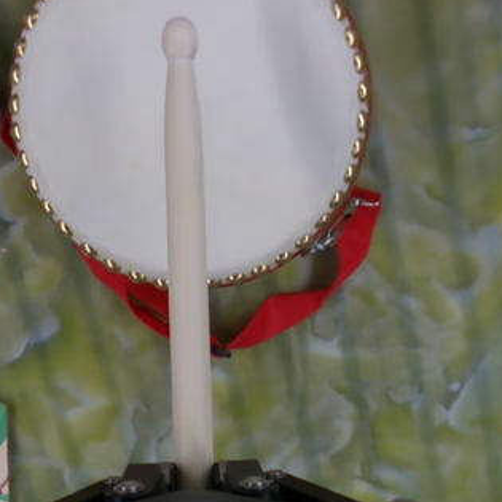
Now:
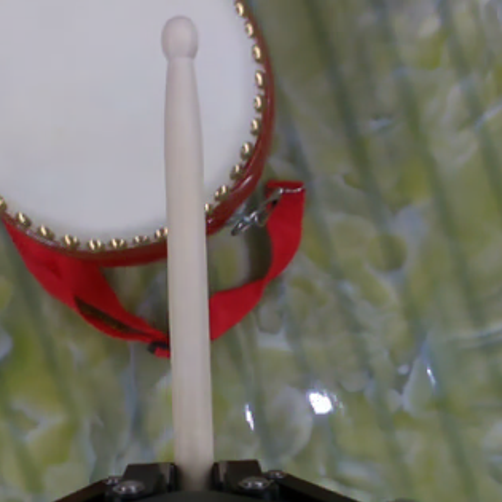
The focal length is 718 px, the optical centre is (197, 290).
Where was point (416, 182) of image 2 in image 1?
out of view
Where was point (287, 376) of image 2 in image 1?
[335, 382]
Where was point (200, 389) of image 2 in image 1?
moved
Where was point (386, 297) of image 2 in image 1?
[449, 315]
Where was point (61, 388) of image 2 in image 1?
[106, 372]
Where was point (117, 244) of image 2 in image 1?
hidden
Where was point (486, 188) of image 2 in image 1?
out of view
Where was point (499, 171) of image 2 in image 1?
out of view
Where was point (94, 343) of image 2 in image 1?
[143, 333]
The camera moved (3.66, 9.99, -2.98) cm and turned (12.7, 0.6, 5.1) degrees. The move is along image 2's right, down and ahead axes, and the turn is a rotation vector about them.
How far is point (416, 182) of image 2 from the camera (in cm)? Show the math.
Same point in image 1: out of view, so can't triangulate
Estimated depth ≈ 48.1 cm
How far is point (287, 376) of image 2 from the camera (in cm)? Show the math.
Same point in image 1: (335, 382)
Lens distortion: small
Corrected for the turn = (335, 382) rotated by (-12.7, -0.6, -5.1) degrees = (350, 537)
Disparity in y = 537 - 376 = 161 px
Pixels from centre = 537 - 290 = 247 px
Depth = (focal length × move down - pixels from centre × move ahead) / disparity = (718 × 9.99 - 247 × (-2.98)) / 161 = (7172.82 - (-736.06)) / 161 = 7908.88 / 161 = 49.1 cm
